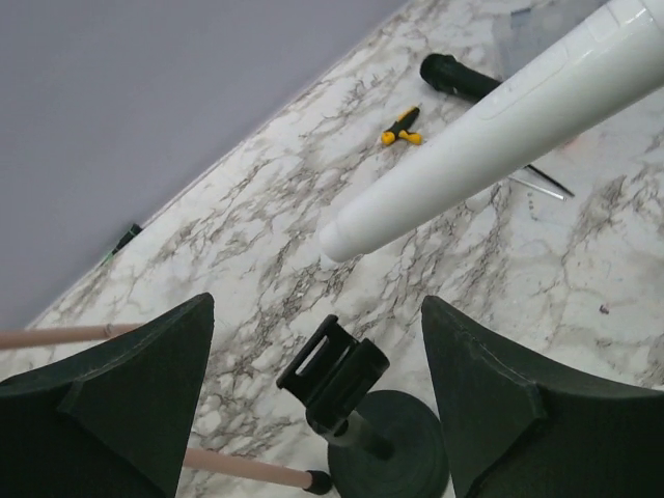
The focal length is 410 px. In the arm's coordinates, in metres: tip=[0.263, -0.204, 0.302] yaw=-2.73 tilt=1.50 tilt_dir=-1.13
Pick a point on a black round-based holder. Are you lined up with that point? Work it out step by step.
Black round-based holder: pixel (358, 399)
Where the gripper would land if lowered straight down: (366, 371)
Offset right in the image ~ -0.006 m
Offset up in the image ~ -0.012 m
Image right, in the arm's axes = (cos(yaw), sin(yaw)) = (cos(-2.73), sin(-2.73)) = (-0.916, -0.400)
Image up, in the arm's axes = (-sin(yaw), cos(yaw)) = (0.400, -0.916)
Move = offset right * image right + offset up * image up = -0.006 * (-0.916, -0.400) + (-0.012) * (0.400, -0.916) = (0.001, 0.013) m
Target = tip + move = (0.263, -0.204) + (0.001, 0.013) = (0.264, -0.191) m
Distance to move = sqrt(0.001**2 + 0.013**2) = 0.013 m
Lined up (within 0.02 m)? 0.013 < 0.02, so yes
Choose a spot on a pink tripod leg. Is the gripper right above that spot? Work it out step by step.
Pink tripod leg: pixel (244, 469)
Where the gripper would land if lowered straight down: (366, 371)
Offset right in the image ~ -0.128 m
Offset up in the image ~ -0.025 m
Image right, in the arm's axes = (cos(yaw), sin(yaw)) = (cos(-2.73), sin(-2.73)) = (-0.916, -0.400)
Image up, in the arm's axes = (-sin(yaw), cos(yaw)) = (0.400, -0.916)
Move = offset right * image right + offset up * image up = -0.128 * (-0.916, -0.400) + (-0.025) * (0.400, -0.916) = (0.107, 0.074) m
Target = tip + move = (0.263, -0.204) + (0.107, 0.074) = (0.370, -0.130) m
Distance to move = sqrt(0.107**2 + 0.074**2) = 0.130 m
Lined up (within 0.02 m)? 0.130 >= 0.02, so no
